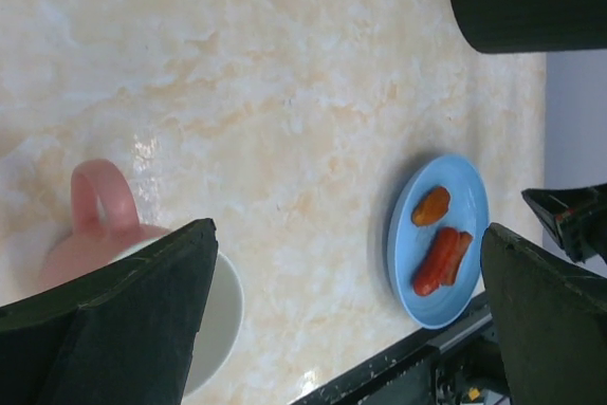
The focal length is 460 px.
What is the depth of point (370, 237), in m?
0.468
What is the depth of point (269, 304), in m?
0.378
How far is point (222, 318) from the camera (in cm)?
23.9
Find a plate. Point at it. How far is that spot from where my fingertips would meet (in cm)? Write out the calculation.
Where the fingertips would meet: at (343, 235), depth ≈ 14.9 cm
Plate: at (407, 247), depth ≈ 50.5 cm
Ahead = object depth - fingertip depth = 50.5 - 14.9 = 35.6 cm
Right of the fingertips ≈ 7.0 cm
Down from the fingertips ≈ 6.1 cm
Straight-line distance = √(ahead² + right² + down²) = √(35.6² + 7.0² + 6.1²) = 36.8 cm
